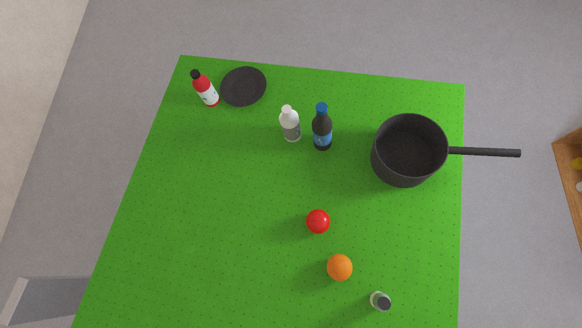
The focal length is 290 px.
Of the two, the bottle @ [204, 88] and the point at [28, 136], the farther is the point at [28, 136].
Measured in 3D, the distance from the pot @ [417, 150] to the bottle @ [204, 88] is 72 cm.
The pot @ [417, 150] has a depth from the camera of 93 cm.
The camera's distance to the point at [486, 301] comes out to 158 cm.
The camera is separated from the point at [482, 94] by 199 cm.
From the viewpoint of this photo, the point at [440, 161] is 85 cm away.
